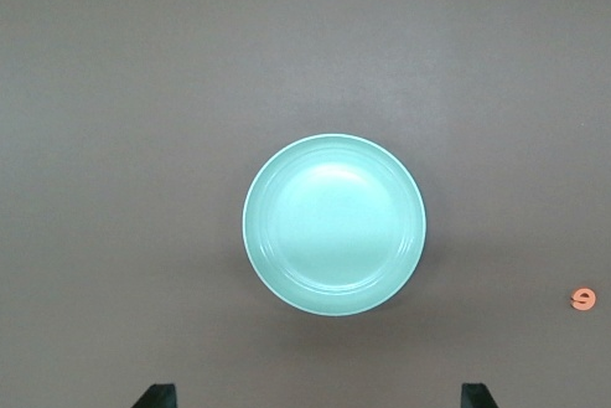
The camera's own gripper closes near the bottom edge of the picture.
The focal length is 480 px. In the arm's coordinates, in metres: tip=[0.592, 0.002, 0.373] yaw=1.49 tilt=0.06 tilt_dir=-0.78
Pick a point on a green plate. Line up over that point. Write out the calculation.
Green plate: at (335, 222)
Going straight down, the gripper lands at: (354, 223)
Offset right in the image ≈ -0.022 m
Offset up in the image ≈ 0.001 m
Image right, in the arm's axes = (cos(yaw), sin(yaw)) = (cos(1.49), sin(1.49)) = (0.081, 0.997)
Image up, in the arm's axes = (-sin(yaw), cos(yaw)) = (-0.997, 0.081)
Move = offset right × image right + offset up × image up = -0.022 × (0.081, 0.997) + 0.001 × (-0.997, 0.081) = (-0.003, -0.022) m
Goal = tip + move = (0.592, 0.002) + (-0.003, -0.022) = (0.589, -0.020) m
Distance to move = √((-0.003)² + (-0.022)²) = 0.022 m
Lined up to begin with (within 0.02 m)? 0.022 ≥ 0.02, so no
